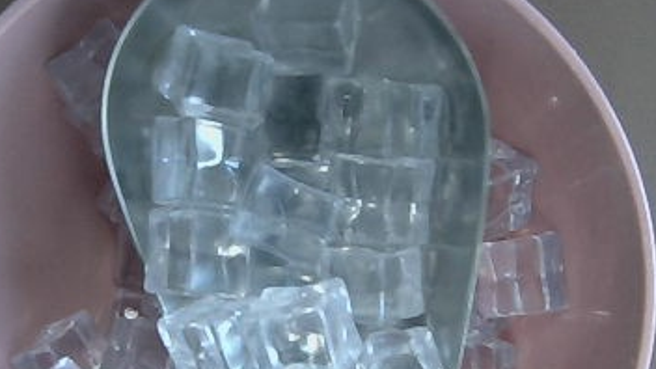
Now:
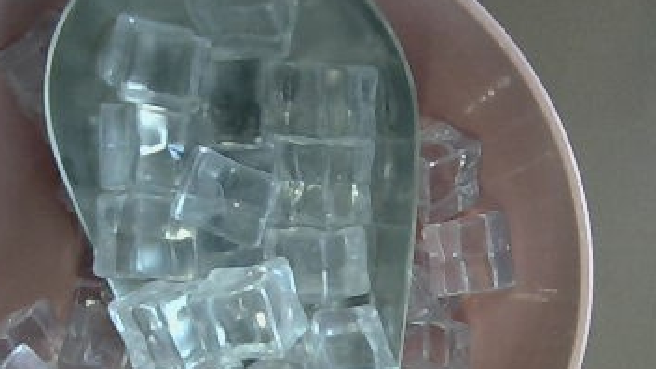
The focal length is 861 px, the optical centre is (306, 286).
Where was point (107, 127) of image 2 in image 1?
[161, 141]
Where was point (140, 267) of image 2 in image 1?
[194, 285]
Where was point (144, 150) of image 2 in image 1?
[200, 165]
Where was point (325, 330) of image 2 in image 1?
[379, 352]
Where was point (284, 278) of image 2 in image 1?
[341, 300]
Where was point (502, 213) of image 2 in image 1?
[556, 233]
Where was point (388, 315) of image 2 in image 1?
[444, 338]
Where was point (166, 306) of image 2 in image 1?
[219, 326]
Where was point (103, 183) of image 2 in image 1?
[156, 197]
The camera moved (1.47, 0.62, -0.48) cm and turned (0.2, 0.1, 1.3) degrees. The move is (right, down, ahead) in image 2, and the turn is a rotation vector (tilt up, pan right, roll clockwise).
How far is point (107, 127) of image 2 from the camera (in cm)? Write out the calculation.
Match in image 1: (161, 141)
Lens distortion: small
Corrected for the turn = (161, 141) rotated by (-0.2, -0.1, -1.3) degrees = (156, 147)
Disparity in x = 156 − 107 = 49 px
Pixels from centre = 156 − 306 = -150 px
Depth = (focal length × move right − pixels from centre × move ahead) / disparity = (861 × 1.47 − (-150) × (-0.48)) / 49 = (1265.67 − 72) / 49 = 1193.67 / 49 = 24.4 cm
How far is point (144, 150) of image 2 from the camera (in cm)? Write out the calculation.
Match in image 1: (200, 165)
Lens distortion: small
Corrected for the turn = (200, 165) rotated by (-0.2, -0.1, -1.3) degrees = (196, 170)
Disparity in x = 196 − 144 = 52 px
Pixels from centre = 196 − 306 = -110 px
Depth = (focal length × move right − pixels from centre × move ahead) / disparity = (861 × 1.47 − (-110) × (-0.48)) / 52 = (1265.67 − 52.8) / 52 = 1212.87 / 52 = 23.3 cm
